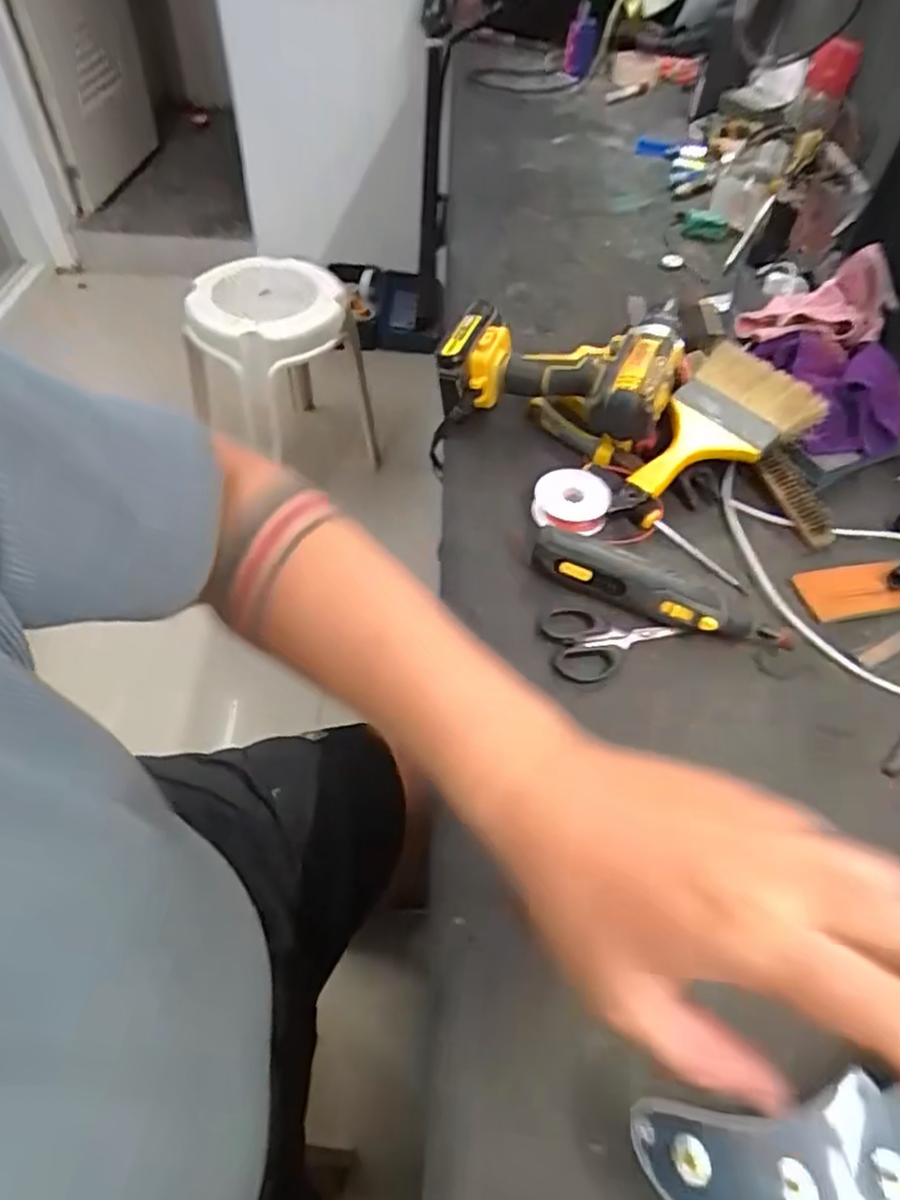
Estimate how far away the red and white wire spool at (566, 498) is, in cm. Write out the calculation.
Edge pixels: (531, 501), (611, 501)
True size ≈ 6.8 cm
Apparent size = 611 − 531 = 80 px
Focal length ≈ 680 px
Distance = focal length × true size / apparent size = 680 × 6.8 / 80 = 57.8 cm
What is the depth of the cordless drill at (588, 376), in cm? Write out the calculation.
Edge pixels: (436, 366), (675, 379)
True size ≈ 22.9 cm
Apparent size = √((675 − 436)² + (379 − 366)²) = 239 px
Distance = focal length × true size / apparent size = 680 × 22.9 / 239 = 65.2 cm
